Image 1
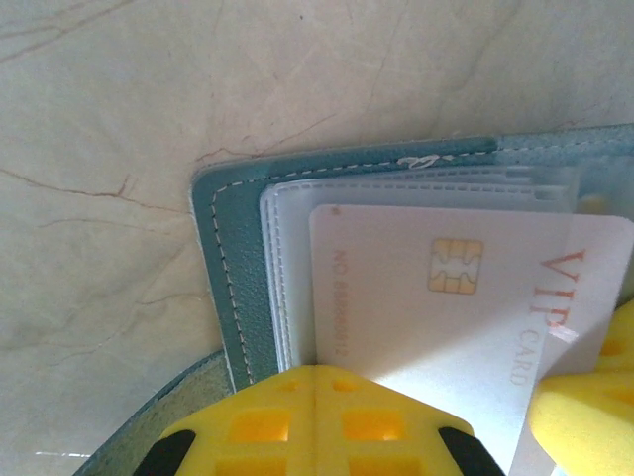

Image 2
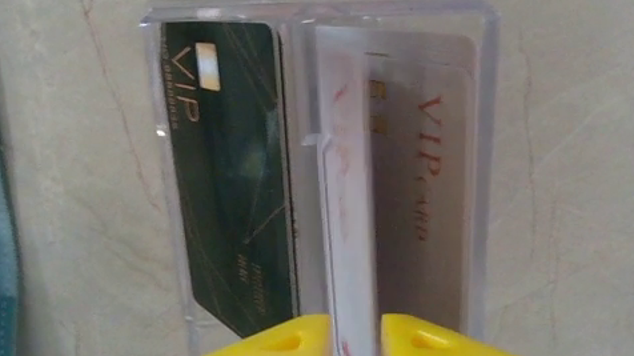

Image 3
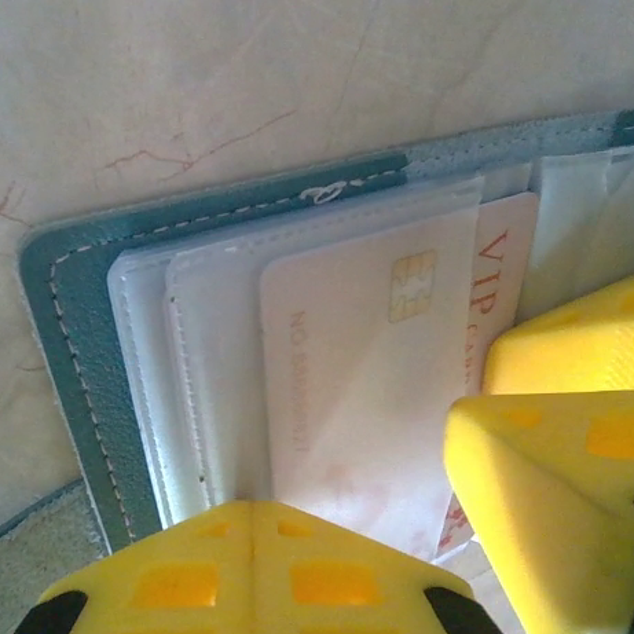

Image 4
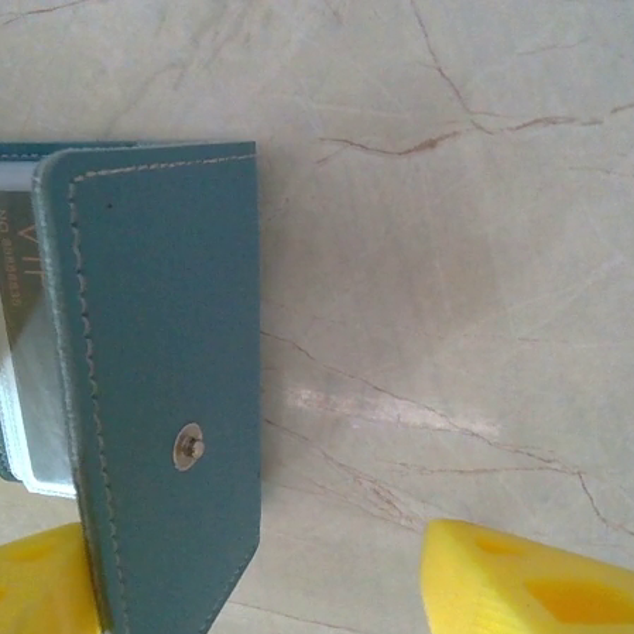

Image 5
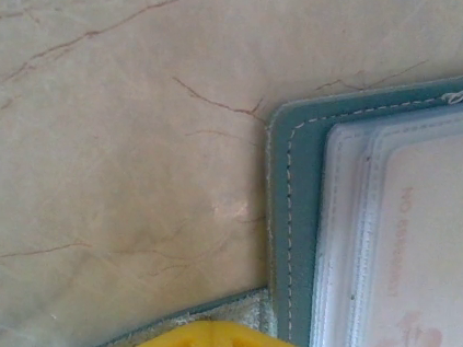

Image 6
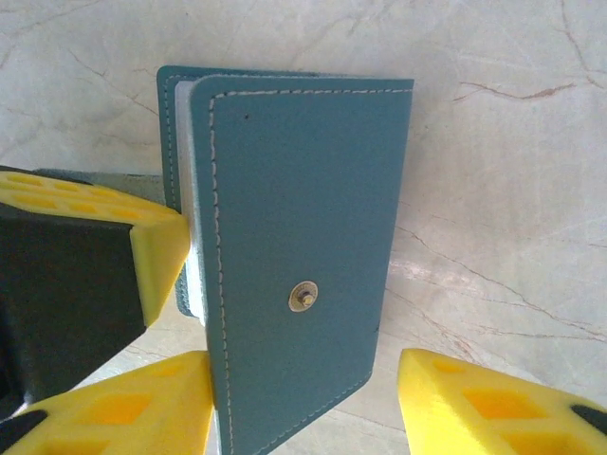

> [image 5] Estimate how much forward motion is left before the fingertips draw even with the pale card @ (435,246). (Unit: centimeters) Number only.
1.2
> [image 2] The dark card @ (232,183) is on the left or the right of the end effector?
left
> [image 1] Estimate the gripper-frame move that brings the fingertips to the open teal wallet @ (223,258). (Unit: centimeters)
left by 1.8, then up by 3.6, then back by 0.1
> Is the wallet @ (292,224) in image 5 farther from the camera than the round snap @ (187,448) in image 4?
No
